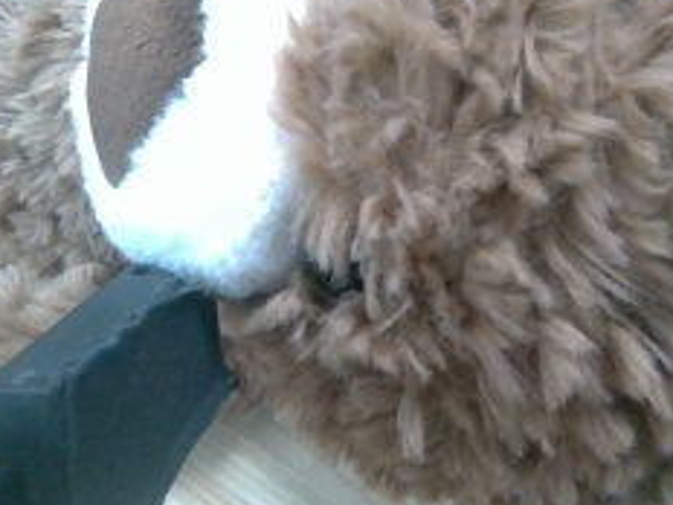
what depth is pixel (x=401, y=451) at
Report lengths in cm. approx. 8.2 centimeters
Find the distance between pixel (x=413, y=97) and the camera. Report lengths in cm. approx. 7.2 centimeters
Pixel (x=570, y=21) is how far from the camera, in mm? approx. 66 millimeters
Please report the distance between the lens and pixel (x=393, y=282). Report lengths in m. approx. 0.074 meters
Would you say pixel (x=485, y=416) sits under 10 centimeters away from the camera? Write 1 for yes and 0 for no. 1
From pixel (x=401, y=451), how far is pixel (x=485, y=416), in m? approx. 0.012 meters
